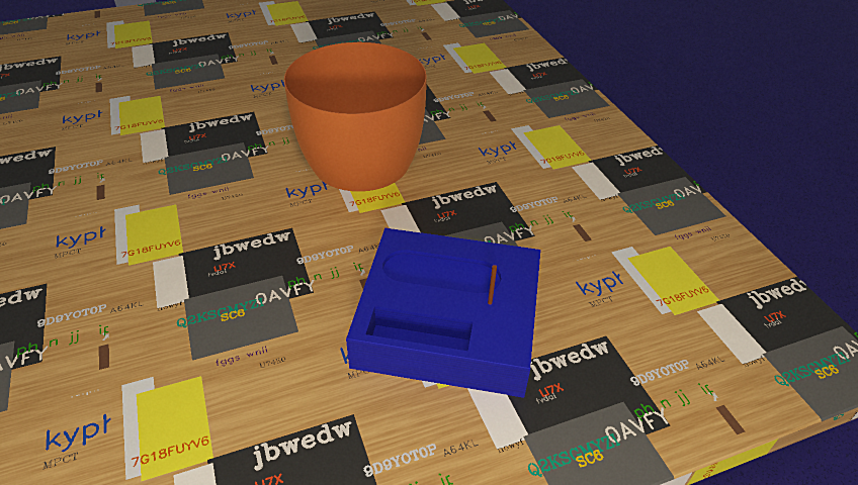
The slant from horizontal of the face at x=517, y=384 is 90°.
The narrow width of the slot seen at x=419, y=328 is 0.03 m.
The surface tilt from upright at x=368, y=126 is 1°.
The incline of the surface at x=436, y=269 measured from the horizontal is 0°.
